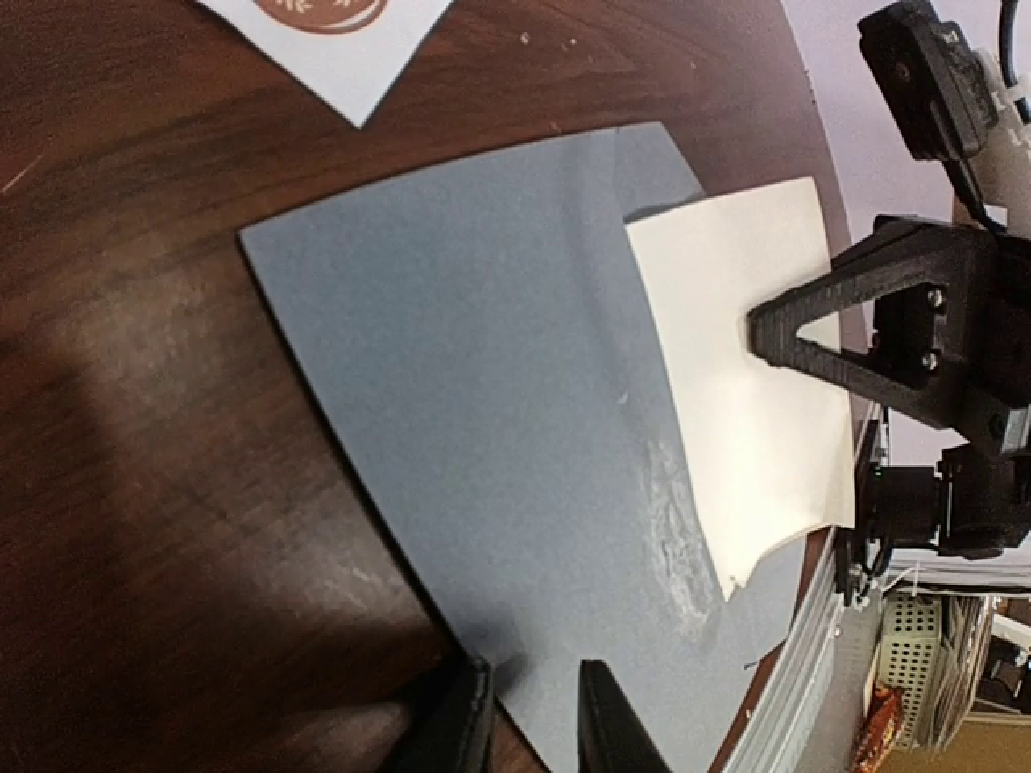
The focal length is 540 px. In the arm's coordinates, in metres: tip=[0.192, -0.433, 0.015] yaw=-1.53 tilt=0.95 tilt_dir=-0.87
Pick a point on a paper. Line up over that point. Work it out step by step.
Paper: pixel (345, 49)
Going straight down, the gripper lands at: (504, 673)
Gap right in the picture ≈ -0.042 m
Gap up in the picture ≈ 0.112 m
Picture right, in the arm's axes = (cos(yaw), sin(yaw)) = (cos(-1.53), sin(-1.53)) = (0.041, -0.999)
Picture up, in the arm's axes = (-sin(yaw), cos(yaw)) = (0.999, 0.041)
Move = gap right × picture right + gap up × picture up = -0.042 × (0.041, -0.999) + 0.112 × (0.999, 0.041) = (0.110, 0.047) m
Goal = tip + move = (0.192, -0.433) + (0.110, 0.047) = (0.302, -0.386) m
Length of the move = √(0.110² + 0.047²) = 0.120 m
Lined up before the move (within 0.02 m)? 0.120 ≥ 0.02, so no
